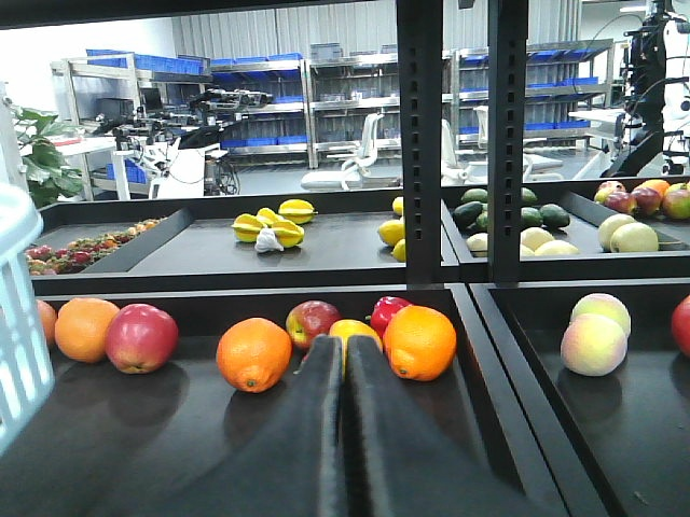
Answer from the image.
Input: Tell me the sideways distance I'd have to cover to line up with the basket at pixel [27, 379]. Answer in mm.
Output: left 220
Input: How far to go forward till I'm level with the basket at pixel [27, 379] (mm)? Leave out the unit.
Output: 216
